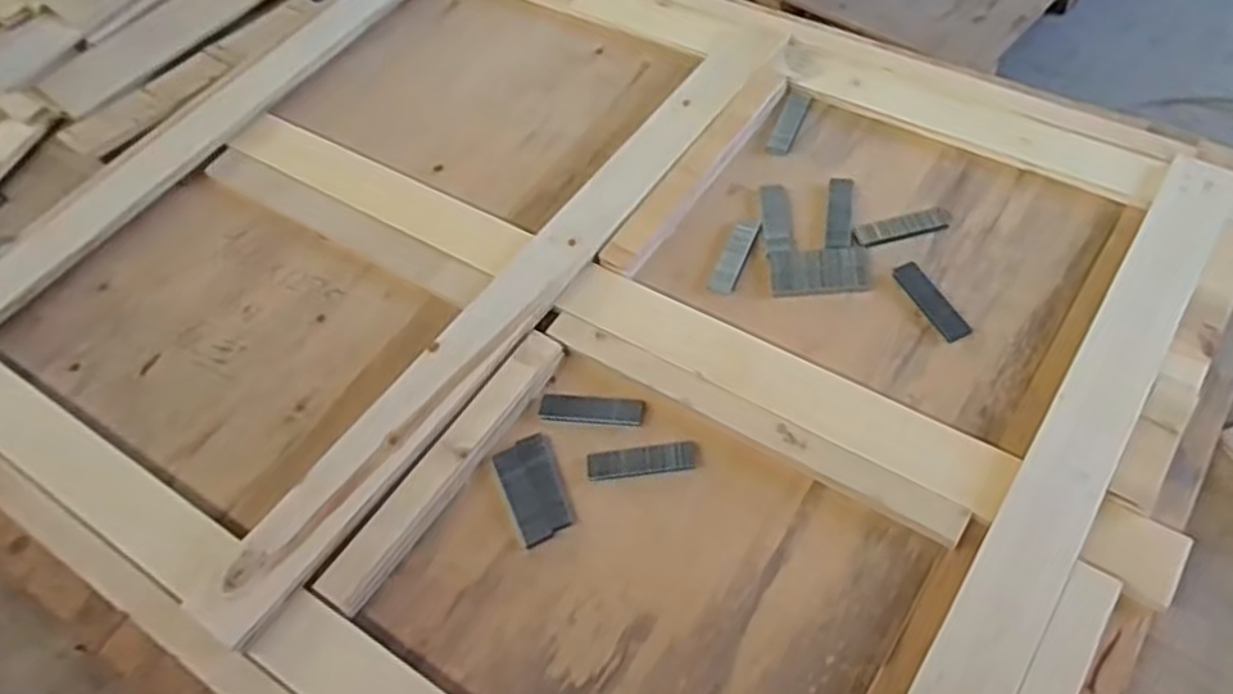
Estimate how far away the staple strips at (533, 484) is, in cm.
82.6
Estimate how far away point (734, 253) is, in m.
0.96
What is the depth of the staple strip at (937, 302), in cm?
90.6
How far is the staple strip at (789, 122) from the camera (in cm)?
106.6
